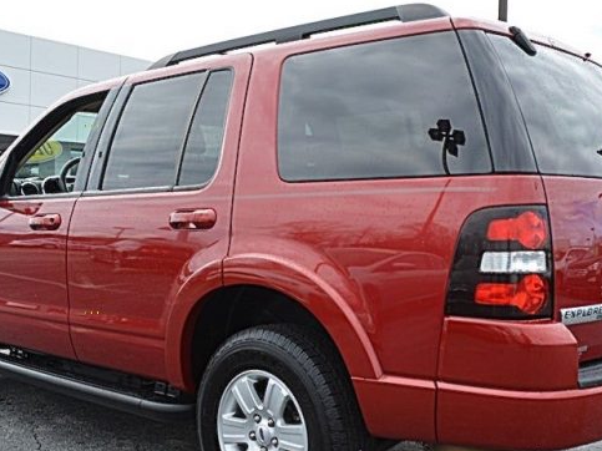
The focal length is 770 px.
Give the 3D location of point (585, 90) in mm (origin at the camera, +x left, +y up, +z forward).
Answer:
(-1164, 554, 3143)

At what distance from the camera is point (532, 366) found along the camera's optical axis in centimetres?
239

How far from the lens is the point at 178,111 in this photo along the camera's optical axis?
370cm

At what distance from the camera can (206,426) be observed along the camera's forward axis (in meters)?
3.21

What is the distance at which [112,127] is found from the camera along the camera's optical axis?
400 centimetres

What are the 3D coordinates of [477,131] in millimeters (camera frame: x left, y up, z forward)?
(-600, 319, 2611)

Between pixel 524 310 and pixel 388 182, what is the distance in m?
0.65

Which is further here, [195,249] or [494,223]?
[195,249]

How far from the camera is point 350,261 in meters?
2.75

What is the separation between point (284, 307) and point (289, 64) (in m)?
1.01

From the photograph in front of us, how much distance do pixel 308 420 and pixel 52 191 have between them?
234 cm

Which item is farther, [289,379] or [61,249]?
[61,249]

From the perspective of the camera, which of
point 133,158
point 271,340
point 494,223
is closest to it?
point 494,223

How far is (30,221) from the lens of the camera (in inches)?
166

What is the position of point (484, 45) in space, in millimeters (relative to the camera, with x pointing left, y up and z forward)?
(-652, 640, 2747)

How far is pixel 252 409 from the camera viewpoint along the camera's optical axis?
3.06 meters

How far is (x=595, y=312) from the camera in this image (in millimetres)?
2606

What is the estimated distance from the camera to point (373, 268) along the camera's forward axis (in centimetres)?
269

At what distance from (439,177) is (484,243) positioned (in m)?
0.29

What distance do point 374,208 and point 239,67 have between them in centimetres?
111

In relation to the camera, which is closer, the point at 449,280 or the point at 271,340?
the point at 449,280

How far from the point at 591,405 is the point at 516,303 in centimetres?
41

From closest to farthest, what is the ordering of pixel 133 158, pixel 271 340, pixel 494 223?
pixel 494 223
pixel 271 340
pixel 133 158
